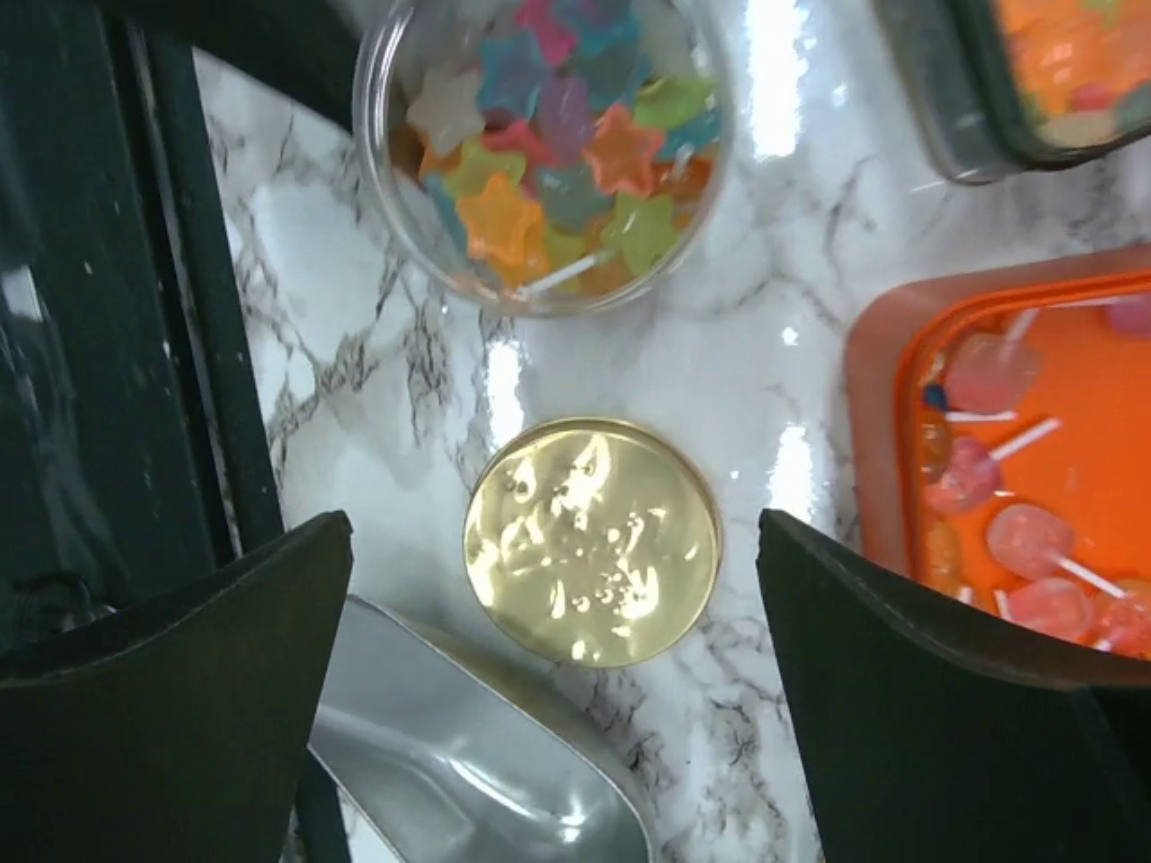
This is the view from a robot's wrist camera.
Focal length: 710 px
Locate a jar and estimate the distance from the camera (cm).
x=551, y=142, 16.5 centimetres
Give the pixel coordinates of an orange tray.
x=882, y=412
Point to a metal scoop, then give the depth in cm.
x=477, y=765, 26.7 centimetres
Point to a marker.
Marker not visible
Guess how far the flat gold lid is from the lens. Report lengths in cm. Leave out the unit.
22.5
